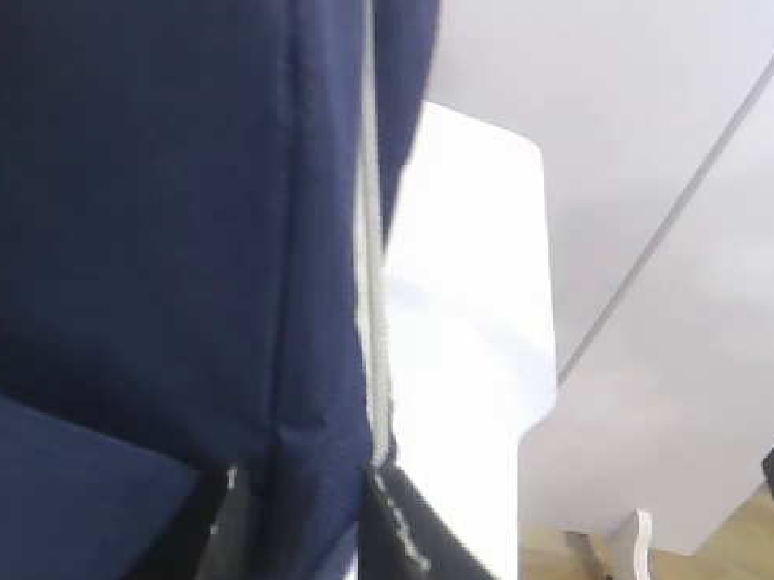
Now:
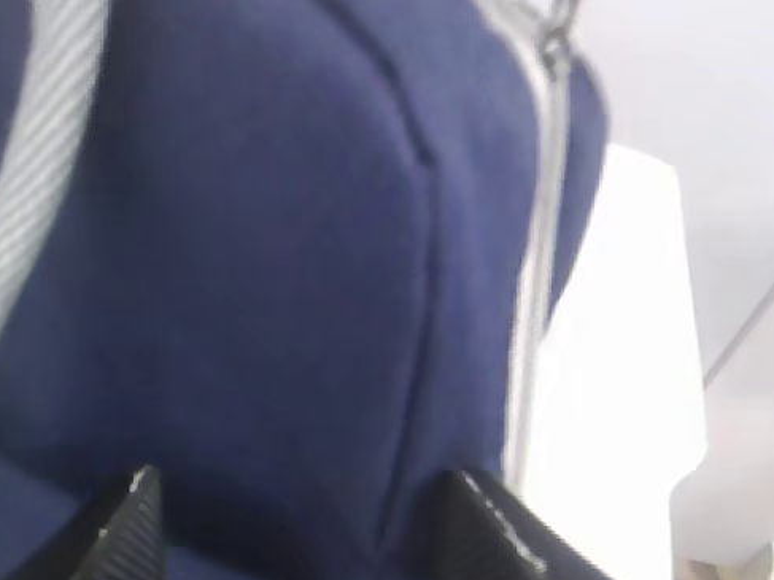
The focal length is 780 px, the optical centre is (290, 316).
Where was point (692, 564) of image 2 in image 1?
[565, 535]
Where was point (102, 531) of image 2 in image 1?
on the gripper
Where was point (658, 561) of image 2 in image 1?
[501, 502]
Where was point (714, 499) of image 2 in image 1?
[583, 471]
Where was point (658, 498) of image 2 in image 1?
[504, 443]
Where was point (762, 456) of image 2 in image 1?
[624, 428]
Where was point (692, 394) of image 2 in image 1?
[540, 349]
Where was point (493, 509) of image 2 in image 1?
on the gripper
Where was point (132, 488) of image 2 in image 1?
on the gripper
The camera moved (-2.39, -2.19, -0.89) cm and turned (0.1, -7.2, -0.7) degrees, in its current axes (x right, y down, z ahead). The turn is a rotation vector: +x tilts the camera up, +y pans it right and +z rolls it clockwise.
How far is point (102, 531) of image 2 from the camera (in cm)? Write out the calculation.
In image 1: it moves with the camera, so can't triangulate
Estimated depth ≈ 9.4 cm
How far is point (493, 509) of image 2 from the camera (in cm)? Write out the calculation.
In image 1: it moves with the camera, so can't triangulate
Estimated depth ≈ 10.0 cm
